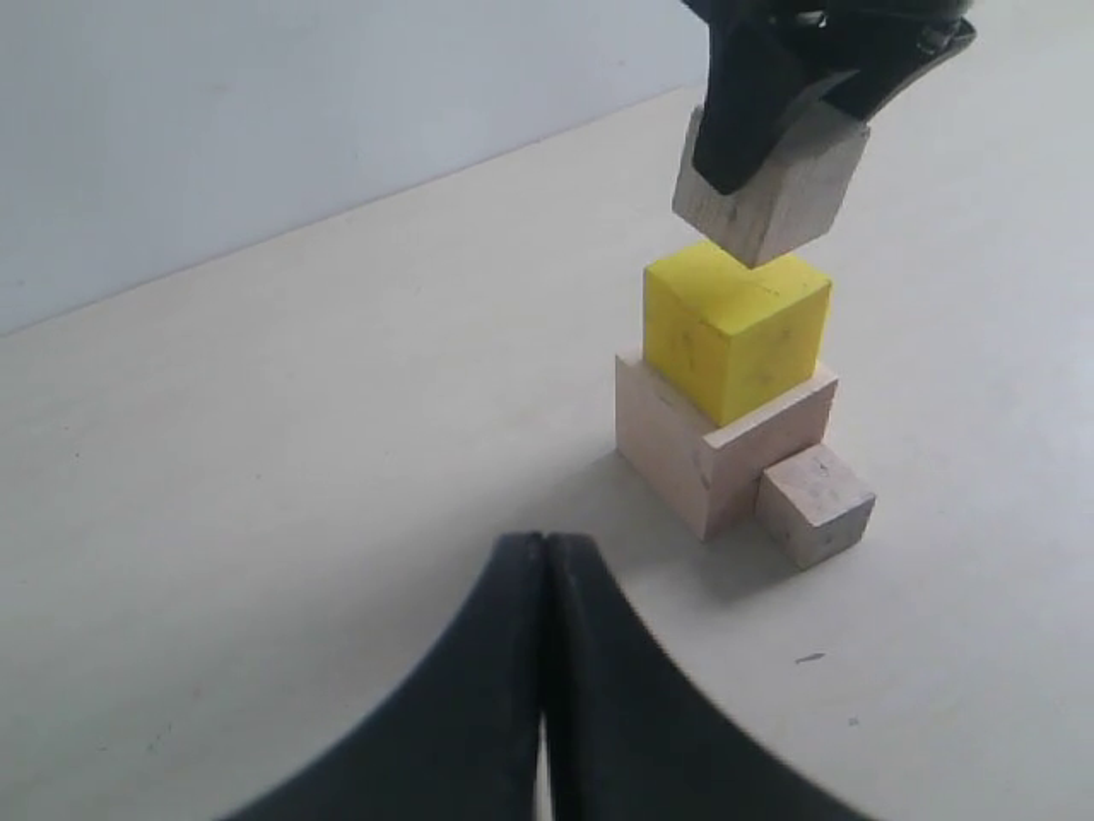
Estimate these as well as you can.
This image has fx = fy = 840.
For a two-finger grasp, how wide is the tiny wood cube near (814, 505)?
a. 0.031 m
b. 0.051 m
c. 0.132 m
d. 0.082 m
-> b
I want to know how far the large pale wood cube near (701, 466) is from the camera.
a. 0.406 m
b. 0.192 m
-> a
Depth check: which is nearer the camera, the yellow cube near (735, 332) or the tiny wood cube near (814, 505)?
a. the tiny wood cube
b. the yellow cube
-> b
